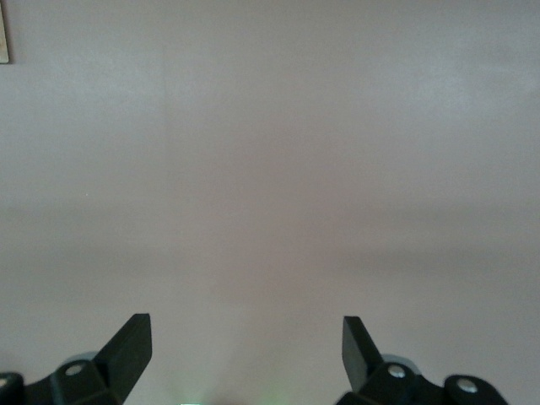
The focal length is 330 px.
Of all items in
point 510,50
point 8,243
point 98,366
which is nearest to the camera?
point 98,366

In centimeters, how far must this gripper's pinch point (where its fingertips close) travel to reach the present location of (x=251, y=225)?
38.5

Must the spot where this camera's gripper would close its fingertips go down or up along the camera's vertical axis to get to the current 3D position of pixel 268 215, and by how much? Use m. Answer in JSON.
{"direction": "up", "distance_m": 0.040}

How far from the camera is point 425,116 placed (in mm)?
501

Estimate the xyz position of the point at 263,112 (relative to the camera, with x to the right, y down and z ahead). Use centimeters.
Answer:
(-1.3, -14.1, 50.6)

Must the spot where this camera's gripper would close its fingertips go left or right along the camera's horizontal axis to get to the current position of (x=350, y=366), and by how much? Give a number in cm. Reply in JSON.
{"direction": "right", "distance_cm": 4.2}

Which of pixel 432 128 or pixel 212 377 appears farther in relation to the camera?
pixel 212 377

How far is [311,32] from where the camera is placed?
0.48 metres

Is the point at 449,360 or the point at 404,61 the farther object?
the point at 449,360

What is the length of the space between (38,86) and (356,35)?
0.49m

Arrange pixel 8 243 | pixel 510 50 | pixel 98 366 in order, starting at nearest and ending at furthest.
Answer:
pixel 98 366, pixel 510 50, pixel 8 243

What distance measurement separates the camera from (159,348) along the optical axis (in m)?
0.61

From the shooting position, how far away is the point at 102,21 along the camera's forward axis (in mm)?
482

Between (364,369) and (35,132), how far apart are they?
1.993ft

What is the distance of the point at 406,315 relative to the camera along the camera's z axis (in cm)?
57.8

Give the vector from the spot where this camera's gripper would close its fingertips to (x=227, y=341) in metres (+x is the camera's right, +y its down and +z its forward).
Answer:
(-0.072, 0.194, 0.435)

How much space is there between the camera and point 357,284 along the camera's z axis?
567mm

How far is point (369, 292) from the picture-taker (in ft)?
1.87

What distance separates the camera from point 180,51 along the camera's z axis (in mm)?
489

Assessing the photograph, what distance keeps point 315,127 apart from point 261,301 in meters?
0.31

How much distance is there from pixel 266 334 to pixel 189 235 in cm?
22.8

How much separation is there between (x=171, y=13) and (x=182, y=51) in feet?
0.17

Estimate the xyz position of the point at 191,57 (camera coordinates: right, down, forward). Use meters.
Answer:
(-0.122, -0.221, 0.491)

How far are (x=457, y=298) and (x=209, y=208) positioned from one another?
18.02 inches

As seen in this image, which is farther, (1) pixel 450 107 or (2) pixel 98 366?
(1) pixel 450 107

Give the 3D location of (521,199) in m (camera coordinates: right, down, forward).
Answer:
(0.406, -0.007, 0.526)

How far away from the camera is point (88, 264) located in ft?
1.88
